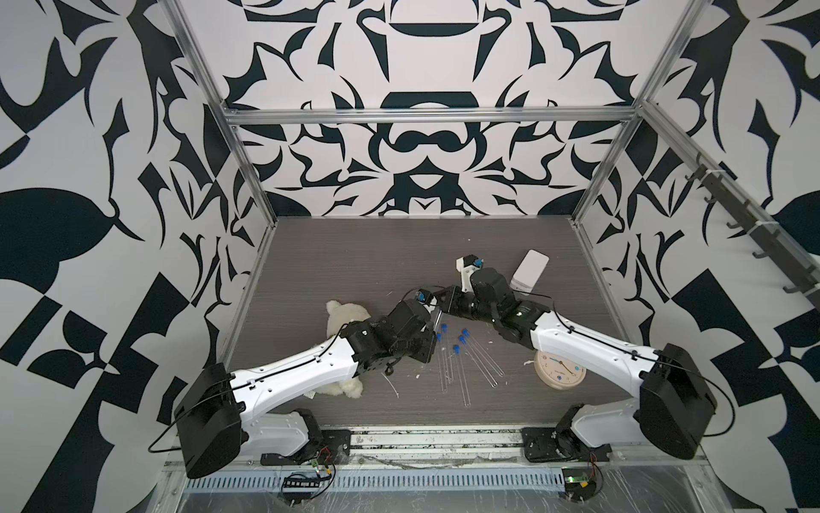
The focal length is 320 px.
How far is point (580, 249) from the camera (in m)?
1.148
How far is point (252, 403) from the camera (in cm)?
42.3
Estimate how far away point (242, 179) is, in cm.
108.5
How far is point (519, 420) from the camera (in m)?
0.802
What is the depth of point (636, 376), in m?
0.447
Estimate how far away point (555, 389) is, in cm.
83.1
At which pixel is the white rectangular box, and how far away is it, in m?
(532, 265), 1.036 m
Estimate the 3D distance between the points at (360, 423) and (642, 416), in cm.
59.4
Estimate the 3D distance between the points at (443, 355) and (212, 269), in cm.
69.9
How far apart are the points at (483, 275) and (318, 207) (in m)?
0.803
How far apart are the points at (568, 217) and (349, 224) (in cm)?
85.3
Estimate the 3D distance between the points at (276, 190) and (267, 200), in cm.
7.0
